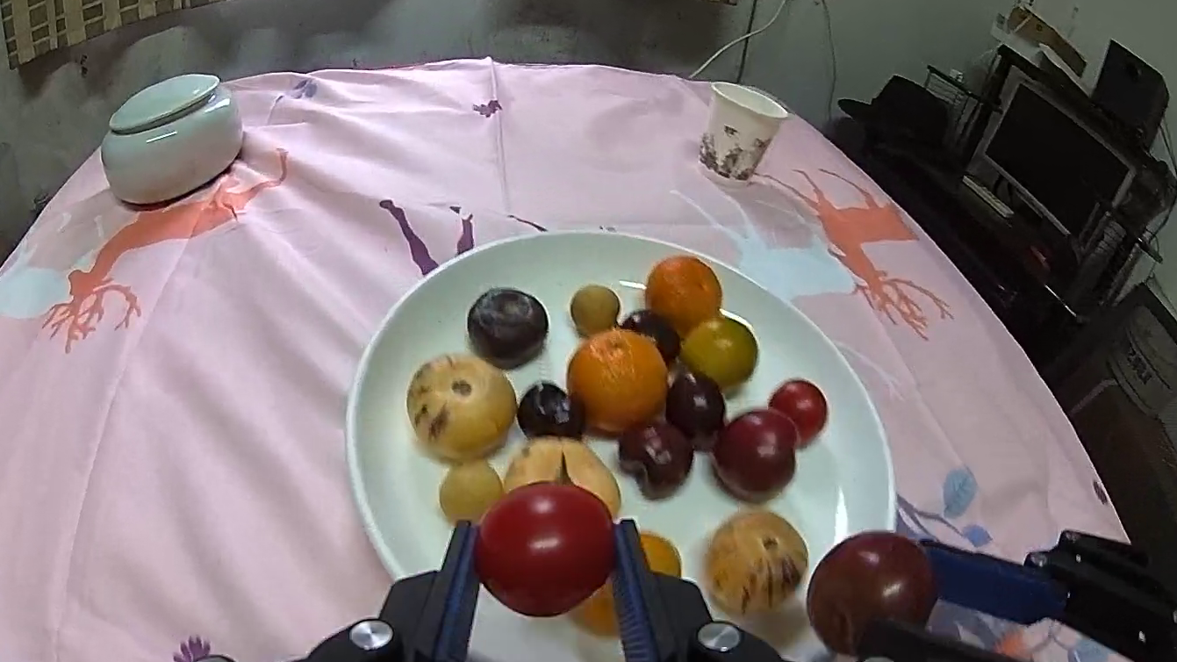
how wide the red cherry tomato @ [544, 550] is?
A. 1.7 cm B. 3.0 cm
B.
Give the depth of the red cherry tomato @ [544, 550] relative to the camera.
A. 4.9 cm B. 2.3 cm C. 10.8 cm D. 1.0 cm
C.
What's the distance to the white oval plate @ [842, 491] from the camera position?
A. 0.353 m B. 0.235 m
B.
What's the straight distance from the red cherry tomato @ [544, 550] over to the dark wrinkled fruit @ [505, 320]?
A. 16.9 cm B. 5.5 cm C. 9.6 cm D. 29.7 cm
A.
